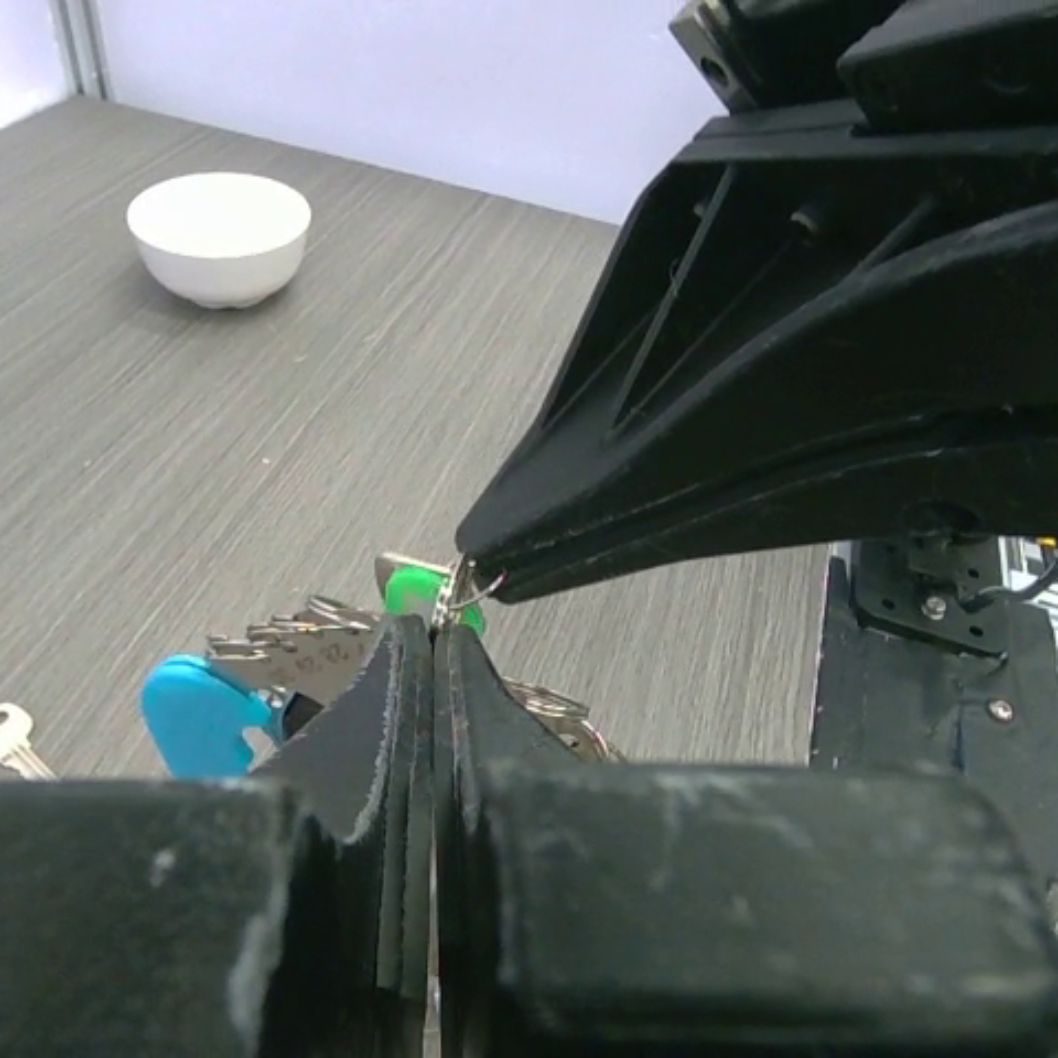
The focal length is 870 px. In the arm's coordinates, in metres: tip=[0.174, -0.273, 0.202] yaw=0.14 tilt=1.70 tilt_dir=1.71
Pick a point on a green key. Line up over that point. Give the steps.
Green key: pixel (411, 594)
Spot straight below the gripper: (408, 1011)
Offset right in the picture ≈ -0.004 m
Offset up in the picture ≈ 0.022 m
Picture right, in the arm's axes = (cos(yaw), sin(yaw)) = (cos(0.14), sin(0.14)) = (0.990, 0.140)
Picture up, in the arm's axes = (-sin(yaw), cos(yaw)) = (-0.140, 0.990)
Move = offset right × picture right + offset up × picture up = -0.004 × (0.990, 0.140) + 0.022 × (-0.140, 0.990) = (-0.007, 0.021) m
New position = tip + move = (0.174, -0.273) + (-0.007, 0.021) = (0.167, -0.252) m
Length of the move = √((-0.007)² + 0.021²) = 0.022 m
Lined up before the move (within 0.02 m)? 0.022 ≥ 0.02, so no
